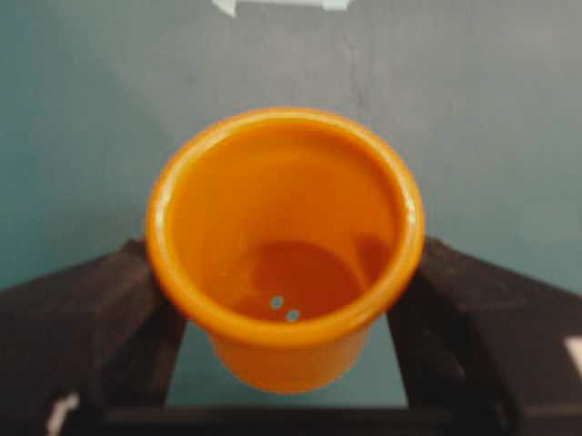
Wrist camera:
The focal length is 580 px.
Where along the depth axis is the cup at pixel (284,241), counting from the camera? I need it in cm. Round it. Answer: 16 cm
When you look at this photo, can you tell me which of the two, the point at (314,253) or the point at (563,270), is positioned farther away from the camera that took it? Answer: The point at (563,270)
Is the point at (255,421) nearer to the point the photo was taken from than the point at (556,252)? Answer: Yes
Determine whether the point at (211,226) is positioned at a distance of less than 30 cm from the camera. Answer: Yes
